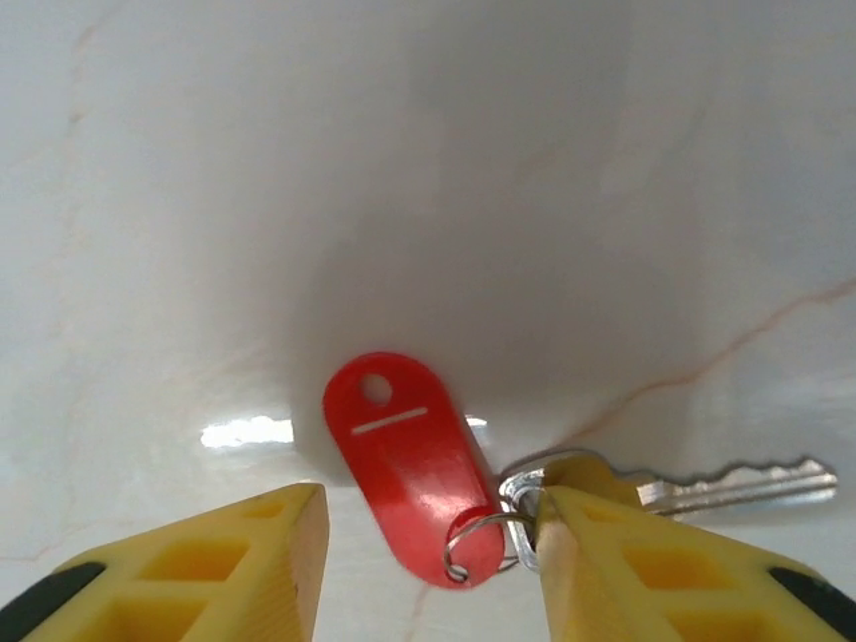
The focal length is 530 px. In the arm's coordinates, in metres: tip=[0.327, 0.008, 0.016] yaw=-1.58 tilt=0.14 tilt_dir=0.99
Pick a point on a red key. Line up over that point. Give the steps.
Red key: pixel (408, 462)
Going straight down, the gripper lands at: (433, 504)
Gap right in the picture ≈ -0.004 m
Gap up in the picture ≈ 0.008 m
Picture right, in the arm's axes = (cos(yaw), sin(yaw)) = (cos(-1.58), sin(-1.58)) = (-0.009, -1.000)
Picture up, in the arm's axes = (-sin(yaw), cos(yaw)) = (1.000, -0.009)
Move = gap right * picture right + gap up * picture up = -0.004 * (-0.009, -1.000) + 0.008 * (1.000, -0.009) = (0.008, 0.004) m
New position = tip + move = (0.327, 0.008) + (0.008, 0.004) = (0.335, 0.012) m
Distance to move = sqrt(0.008^2 + 0.004^2) = 0.009 m
Lined up to begin with (within 0.02 m)? 0.009 < 0.02, so yes
